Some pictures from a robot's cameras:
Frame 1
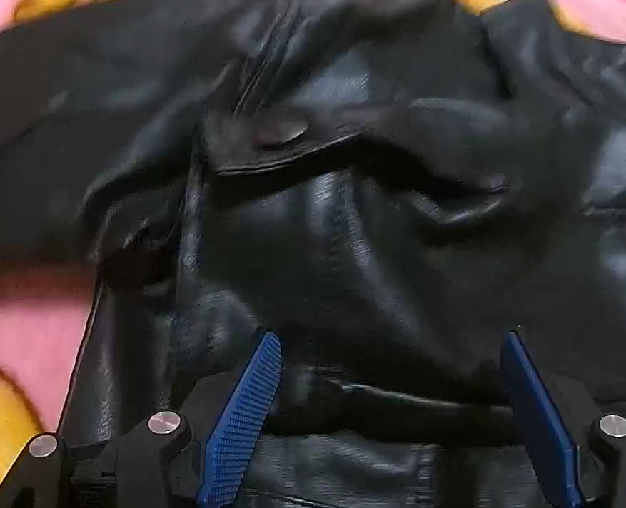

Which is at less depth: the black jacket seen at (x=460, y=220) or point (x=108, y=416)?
Closer: point (x=108, y=416)
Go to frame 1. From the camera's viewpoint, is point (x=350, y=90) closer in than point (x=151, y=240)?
no
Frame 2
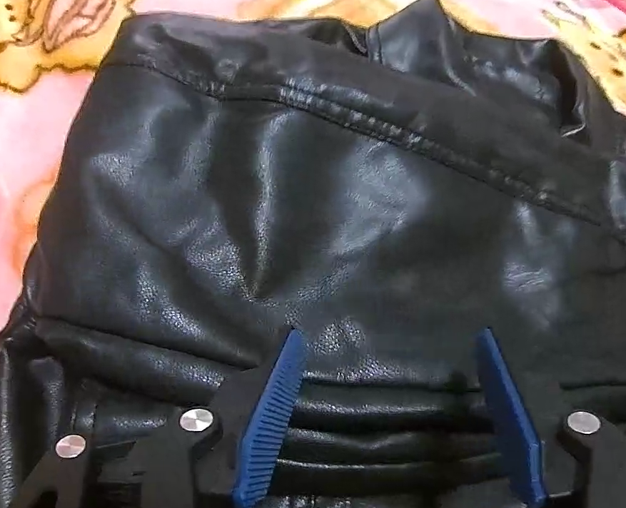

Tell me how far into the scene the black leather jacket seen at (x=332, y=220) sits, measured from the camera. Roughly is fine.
Depth: 0.15 meters.
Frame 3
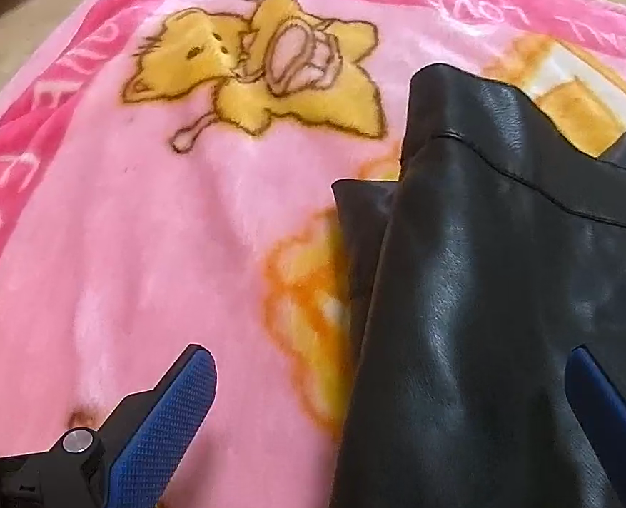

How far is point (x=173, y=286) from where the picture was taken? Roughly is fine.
That's 0.19 meters.
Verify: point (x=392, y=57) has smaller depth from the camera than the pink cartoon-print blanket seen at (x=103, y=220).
no
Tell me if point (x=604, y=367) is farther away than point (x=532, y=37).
no
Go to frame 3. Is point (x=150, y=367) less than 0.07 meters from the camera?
no
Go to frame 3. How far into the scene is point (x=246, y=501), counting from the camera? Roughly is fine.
The camera is 0.14 meters from point (x=246, y=501).
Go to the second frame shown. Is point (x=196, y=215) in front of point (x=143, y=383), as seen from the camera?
no
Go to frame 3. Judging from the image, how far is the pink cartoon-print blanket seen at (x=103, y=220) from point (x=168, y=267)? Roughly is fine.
They're about 0.05 meters apart.
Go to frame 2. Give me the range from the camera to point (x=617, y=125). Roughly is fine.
It's about 0.25 meters away.
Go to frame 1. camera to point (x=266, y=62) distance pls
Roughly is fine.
Maybe 0.17 meters.
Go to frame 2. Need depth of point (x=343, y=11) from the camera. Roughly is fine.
0.30 meters.
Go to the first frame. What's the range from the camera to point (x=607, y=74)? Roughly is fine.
0.25 meters from the camera.
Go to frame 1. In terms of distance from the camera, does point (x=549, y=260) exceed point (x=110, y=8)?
no
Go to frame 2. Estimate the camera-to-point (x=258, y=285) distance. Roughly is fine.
0.14 meters, roughly.
